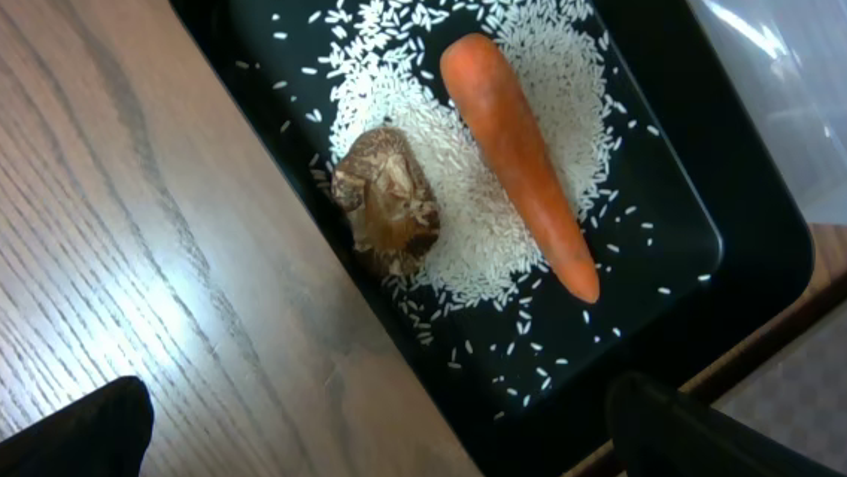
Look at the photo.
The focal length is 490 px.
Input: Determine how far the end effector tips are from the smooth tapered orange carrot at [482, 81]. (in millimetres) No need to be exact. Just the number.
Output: 156
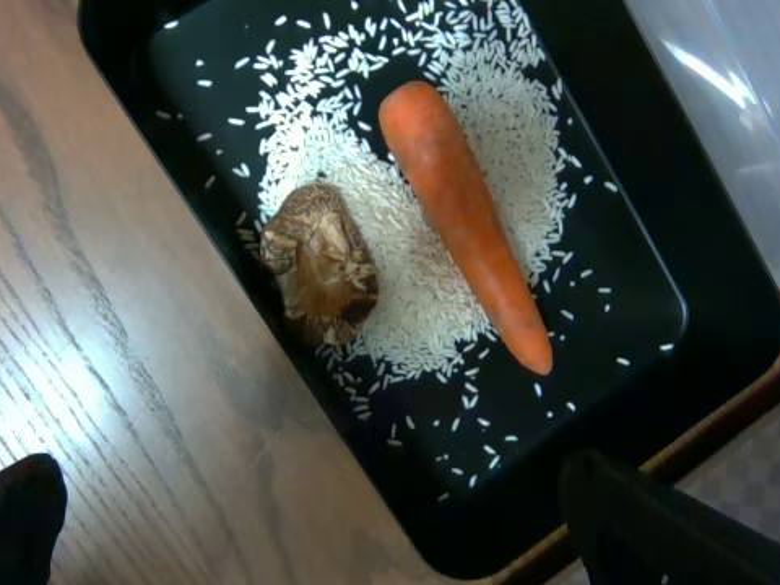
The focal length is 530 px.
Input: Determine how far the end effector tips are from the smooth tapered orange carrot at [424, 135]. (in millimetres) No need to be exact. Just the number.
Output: 156
